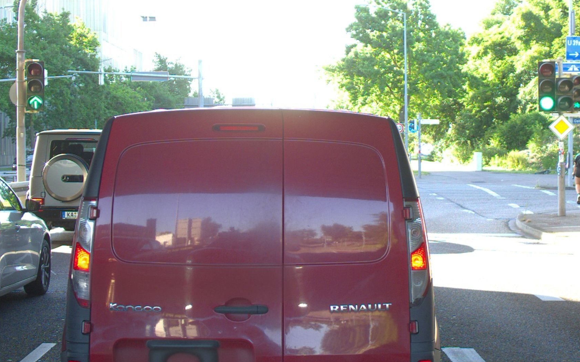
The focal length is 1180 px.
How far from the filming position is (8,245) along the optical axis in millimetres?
10829

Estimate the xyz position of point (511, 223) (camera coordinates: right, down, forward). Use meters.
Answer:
(4.90, 0.93, 25.89)

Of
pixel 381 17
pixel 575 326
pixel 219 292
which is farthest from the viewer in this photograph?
pixel 381 17

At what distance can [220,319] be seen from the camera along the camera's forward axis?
5071 mm

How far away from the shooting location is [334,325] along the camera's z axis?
5.14 m

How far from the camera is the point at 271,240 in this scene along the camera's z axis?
5082 millimetres

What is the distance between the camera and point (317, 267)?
16.7ft

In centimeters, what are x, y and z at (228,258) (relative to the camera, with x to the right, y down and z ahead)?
(-27, 33, 508)

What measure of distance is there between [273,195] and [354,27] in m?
72.0

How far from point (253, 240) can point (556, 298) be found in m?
8.44

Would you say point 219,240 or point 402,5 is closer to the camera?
point 219,240

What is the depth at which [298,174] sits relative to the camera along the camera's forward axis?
16.9 ft

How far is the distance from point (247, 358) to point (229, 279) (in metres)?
0.35

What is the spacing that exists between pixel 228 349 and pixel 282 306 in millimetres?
298

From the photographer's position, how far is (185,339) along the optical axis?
5072 millimetres

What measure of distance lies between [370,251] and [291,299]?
40 centimetres

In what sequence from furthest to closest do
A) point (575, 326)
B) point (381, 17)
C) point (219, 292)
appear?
point (381, 17) → point (575, 326) → point (219, 292)

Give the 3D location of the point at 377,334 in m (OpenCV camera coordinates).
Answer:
(0.38, 0.67, 5.13)

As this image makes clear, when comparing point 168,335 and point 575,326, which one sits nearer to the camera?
point 168,335

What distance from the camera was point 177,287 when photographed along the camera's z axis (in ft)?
16.7

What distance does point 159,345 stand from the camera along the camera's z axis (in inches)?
201

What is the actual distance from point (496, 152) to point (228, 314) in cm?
7291

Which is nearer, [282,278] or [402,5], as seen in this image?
[282,278]
